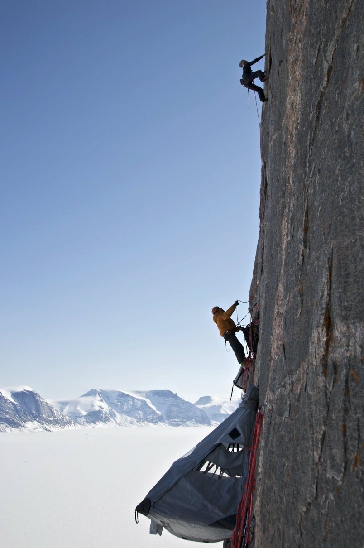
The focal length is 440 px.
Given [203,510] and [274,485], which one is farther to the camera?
[203,510]

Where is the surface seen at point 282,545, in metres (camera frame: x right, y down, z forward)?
(0.82, 2.23, 3.63)

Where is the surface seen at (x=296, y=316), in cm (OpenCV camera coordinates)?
(113, 42, 435)

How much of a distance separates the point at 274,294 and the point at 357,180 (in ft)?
8.33

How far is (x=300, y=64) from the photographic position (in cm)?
479

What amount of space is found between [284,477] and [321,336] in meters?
1.35

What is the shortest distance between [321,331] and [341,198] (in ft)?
3.41

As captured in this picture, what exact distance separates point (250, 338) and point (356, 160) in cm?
675

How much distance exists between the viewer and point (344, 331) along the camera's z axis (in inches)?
122

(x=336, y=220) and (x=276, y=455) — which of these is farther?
(x=276, y=455)

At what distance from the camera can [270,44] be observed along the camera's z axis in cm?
720

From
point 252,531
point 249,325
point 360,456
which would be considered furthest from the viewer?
point 249,325

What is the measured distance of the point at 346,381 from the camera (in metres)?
2.98

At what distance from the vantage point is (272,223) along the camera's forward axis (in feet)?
20.5

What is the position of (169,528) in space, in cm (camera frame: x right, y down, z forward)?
(-22, 436, 755)

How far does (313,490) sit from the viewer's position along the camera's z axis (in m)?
3.20

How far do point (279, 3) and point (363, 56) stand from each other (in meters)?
3.88

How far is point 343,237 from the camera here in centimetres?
324

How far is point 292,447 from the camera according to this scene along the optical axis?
3826 mm

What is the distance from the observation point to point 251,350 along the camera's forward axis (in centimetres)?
940

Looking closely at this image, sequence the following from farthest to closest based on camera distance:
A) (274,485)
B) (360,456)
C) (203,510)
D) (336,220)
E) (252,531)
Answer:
(203,510) → (252,531) → (274,485) → (336,220) → (360,456)

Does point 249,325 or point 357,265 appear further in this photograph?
point 249,325

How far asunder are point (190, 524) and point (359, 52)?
6711mm
